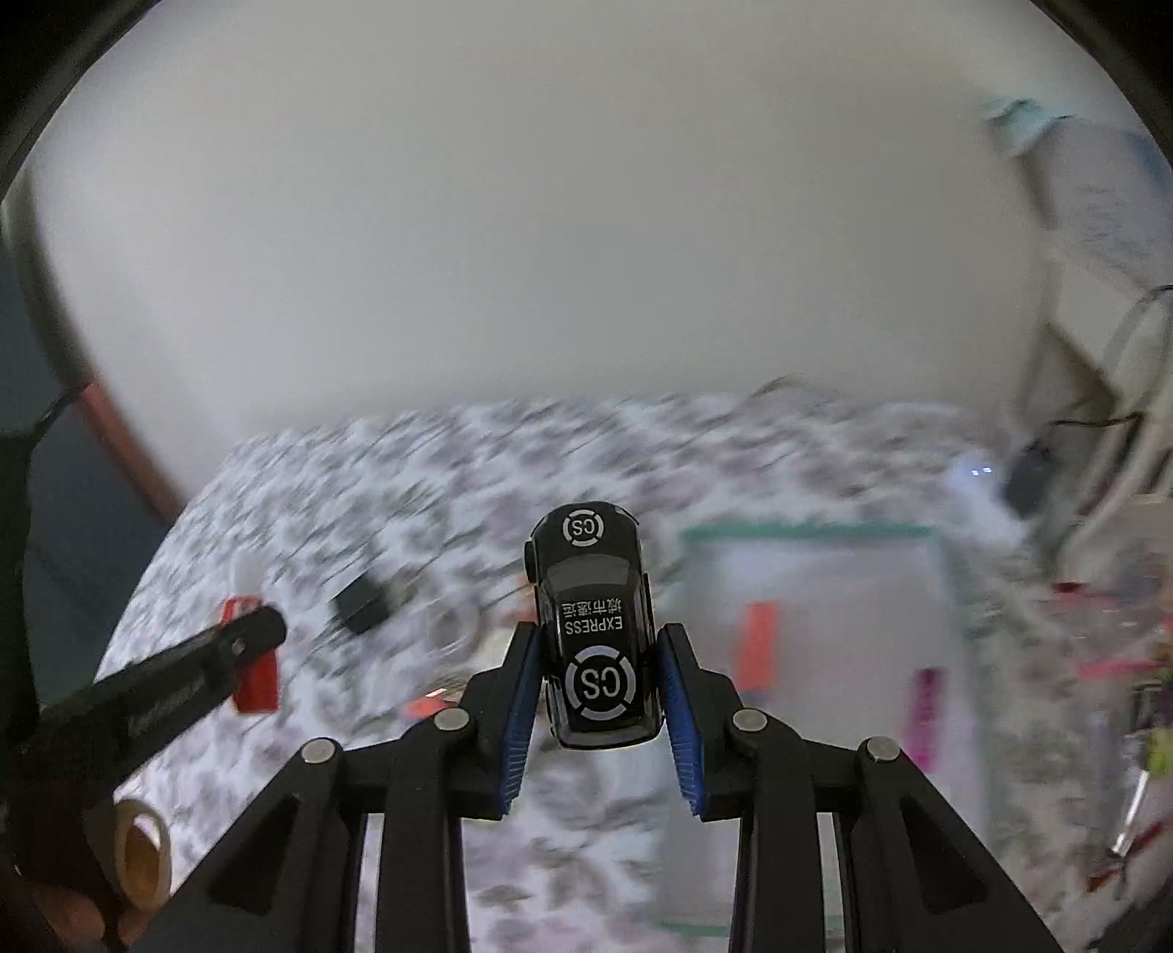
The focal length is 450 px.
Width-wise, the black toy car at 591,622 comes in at 2.9 cm.
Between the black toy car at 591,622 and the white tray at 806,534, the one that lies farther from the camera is the white tray.
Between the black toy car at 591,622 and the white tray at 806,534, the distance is 29.3 cm.
